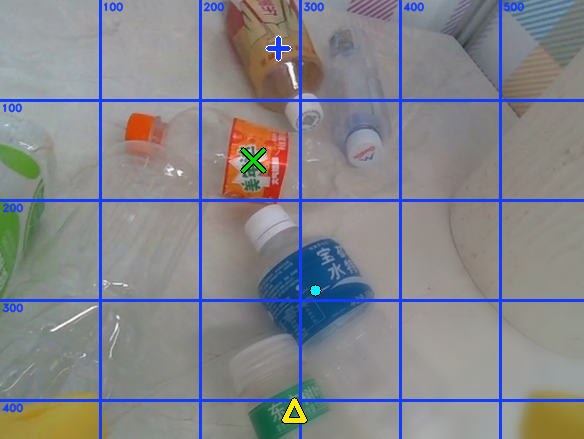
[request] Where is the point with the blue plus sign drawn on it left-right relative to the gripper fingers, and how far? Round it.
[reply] Left by 3 cm
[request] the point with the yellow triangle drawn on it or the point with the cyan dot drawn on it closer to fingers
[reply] The point with the yellow triangle drawn on it
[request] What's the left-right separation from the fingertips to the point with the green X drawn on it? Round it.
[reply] Left by 4 cm
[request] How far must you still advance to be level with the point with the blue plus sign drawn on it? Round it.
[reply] Around 34 cm
